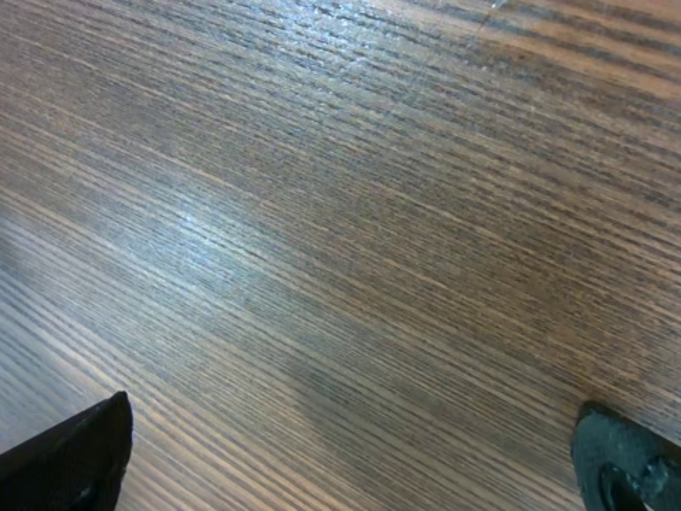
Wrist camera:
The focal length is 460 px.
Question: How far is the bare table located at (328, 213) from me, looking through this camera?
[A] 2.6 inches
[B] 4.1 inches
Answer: [B] 4.1 inches

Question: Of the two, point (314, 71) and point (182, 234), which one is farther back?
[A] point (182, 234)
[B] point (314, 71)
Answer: [A] point (182, 234)

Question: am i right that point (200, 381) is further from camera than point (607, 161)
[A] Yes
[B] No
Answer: [A] Yes

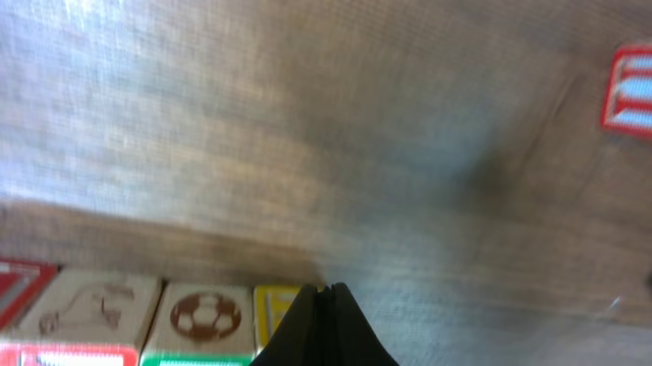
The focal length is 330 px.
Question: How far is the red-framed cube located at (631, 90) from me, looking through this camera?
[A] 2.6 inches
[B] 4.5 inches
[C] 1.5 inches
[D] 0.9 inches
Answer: [B] 4.5 inches

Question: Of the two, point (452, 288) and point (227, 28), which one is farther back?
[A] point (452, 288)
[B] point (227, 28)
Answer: [A] point (452, 288)

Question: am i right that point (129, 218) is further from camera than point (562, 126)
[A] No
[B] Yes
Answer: [A] No

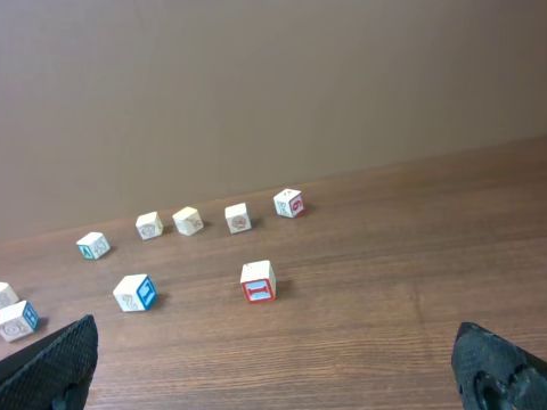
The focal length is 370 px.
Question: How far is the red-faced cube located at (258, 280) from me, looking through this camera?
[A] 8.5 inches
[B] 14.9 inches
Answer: [B] 14.9 inches

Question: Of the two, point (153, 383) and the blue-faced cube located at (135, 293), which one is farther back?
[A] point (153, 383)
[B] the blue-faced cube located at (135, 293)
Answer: [B] the blue-faced cube located at (135, 293)

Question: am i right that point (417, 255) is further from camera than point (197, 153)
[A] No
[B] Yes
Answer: [A] No

